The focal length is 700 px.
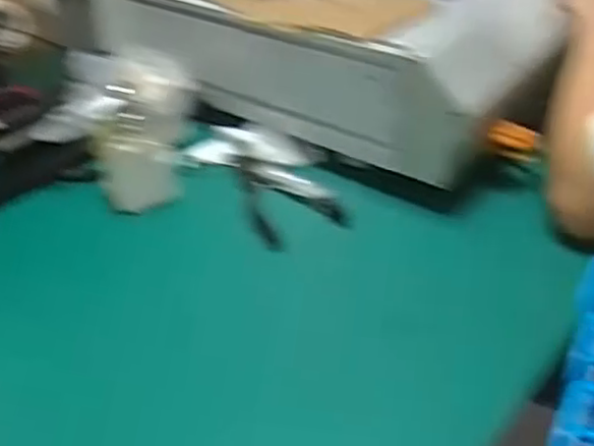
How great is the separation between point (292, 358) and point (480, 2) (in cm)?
37.1

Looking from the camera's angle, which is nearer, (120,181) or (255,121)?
(120,181)

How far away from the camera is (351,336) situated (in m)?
0.626

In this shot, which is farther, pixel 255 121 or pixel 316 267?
pixel 255 121

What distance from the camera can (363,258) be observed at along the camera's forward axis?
637 millimetres

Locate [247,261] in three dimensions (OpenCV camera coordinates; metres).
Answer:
(-0.045, 0.035, 0.646)

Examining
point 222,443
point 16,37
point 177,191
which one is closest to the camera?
point 222,443

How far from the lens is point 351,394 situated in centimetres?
61.6

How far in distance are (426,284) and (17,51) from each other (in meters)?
0.635

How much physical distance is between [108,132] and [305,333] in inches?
9.94

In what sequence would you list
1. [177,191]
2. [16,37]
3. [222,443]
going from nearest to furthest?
[222,443] → [177,191] → [16,37]

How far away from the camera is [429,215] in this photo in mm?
637

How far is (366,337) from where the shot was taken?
62.4 cm

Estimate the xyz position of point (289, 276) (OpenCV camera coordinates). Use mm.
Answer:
(-7, 48, 641)

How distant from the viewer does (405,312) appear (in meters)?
0.619

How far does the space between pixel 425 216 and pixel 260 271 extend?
15.8 cm

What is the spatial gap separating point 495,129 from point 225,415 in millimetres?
350

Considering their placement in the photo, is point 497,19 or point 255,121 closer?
point 497,19

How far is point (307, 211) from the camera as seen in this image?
2.168 ft

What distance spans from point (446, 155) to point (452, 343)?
0.524 feet

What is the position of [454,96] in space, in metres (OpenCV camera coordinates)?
(0.130, -0.105, 0.577)

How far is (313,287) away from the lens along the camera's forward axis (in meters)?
0.638

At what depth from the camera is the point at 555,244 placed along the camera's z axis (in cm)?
58.5
